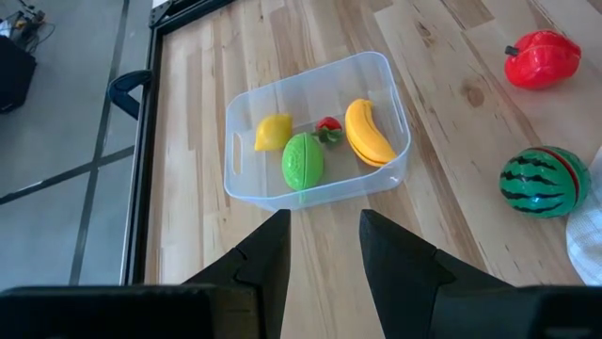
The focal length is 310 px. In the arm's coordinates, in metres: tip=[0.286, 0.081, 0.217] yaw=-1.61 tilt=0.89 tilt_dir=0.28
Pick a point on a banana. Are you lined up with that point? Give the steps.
Banana: at (367, 134)
Where the gripper would land, going straight down: (399, 291)
Error right in the image ≈ -0.007 m
Error up in the image ≈ 0.159 m
Image right, in the arm's axes = (cos(yaw), sin(yaw)) = (cos(-1.61), sin(-1.61)) = (-0.039, -0.999)
Image up, in the arm's axes = (-sin(yaw), cos(yaw)) = (0.999, -0.039)
Move = error right × image right + error up × image up = -0.007 × (-0.039, -0.999) + 0.159 × (0.999, -0.039) = (0.159, 0.001) m
Goal = tip + move = (0.286, 0.081) + (0.159, 0.001) = (0.445, 0.082) m
Length of the move = √(0.159² + 0.001²) = 0.159 m
Lined up (within 0.02 m)? 0.159 ≥ 0.02, so no
